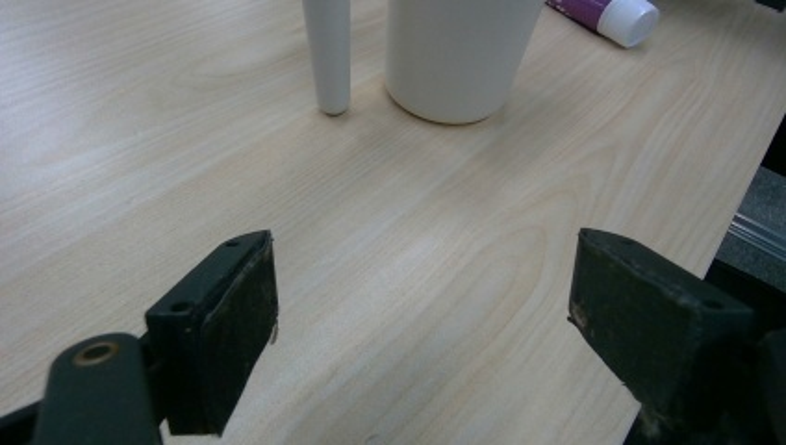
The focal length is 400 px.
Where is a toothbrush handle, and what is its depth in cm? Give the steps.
Position in the image: (334, 63)
Edge pixels: (312, 57), (349, 57)
Size in the image = 349 - 312 = 37 px
True size ~ 1.7 cm
Depth = focal length * true size / size in the image = 400 * 1.7 / 37 = 18.4 cm
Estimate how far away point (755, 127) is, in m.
0.242
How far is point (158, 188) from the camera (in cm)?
17.3
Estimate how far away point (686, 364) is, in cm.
6.4
